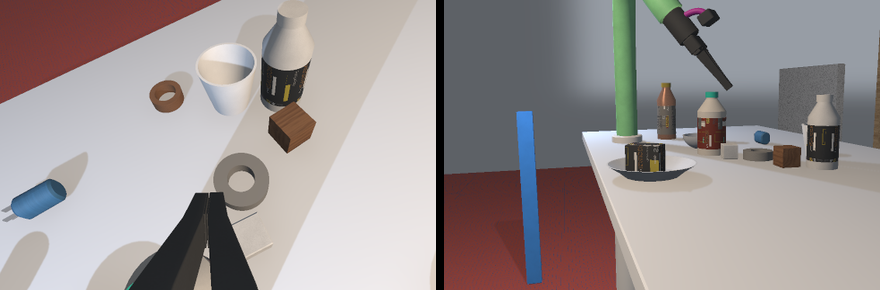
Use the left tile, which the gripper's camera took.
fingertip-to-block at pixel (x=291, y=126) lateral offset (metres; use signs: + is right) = 0.09
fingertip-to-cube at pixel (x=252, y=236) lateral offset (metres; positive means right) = 0.04
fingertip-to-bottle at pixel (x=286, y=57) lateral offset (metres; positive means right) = 0.07
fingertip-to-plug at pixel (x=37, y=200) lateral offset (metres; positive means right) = -0.21
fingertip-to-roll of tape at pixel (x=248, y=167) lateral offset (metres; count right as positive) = 0.04
